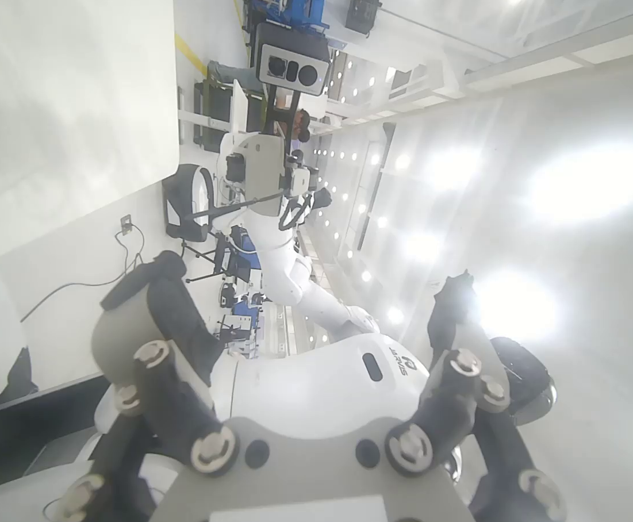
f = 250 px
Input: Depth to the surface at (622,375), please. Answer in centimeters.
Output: 289.6 centimeters
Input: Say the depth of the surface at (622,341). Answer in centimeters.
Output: 292.3 centimeters
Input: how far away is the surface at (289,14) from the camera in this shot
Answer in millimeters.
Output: 4699 millimeters
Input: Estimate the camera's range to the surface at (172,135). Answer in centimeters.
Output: 64.1 centimeters
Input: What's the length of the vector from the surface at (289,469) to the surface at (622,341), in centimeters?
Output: 469.9 centimeters
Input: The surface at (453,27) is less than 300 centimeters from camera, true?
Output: No
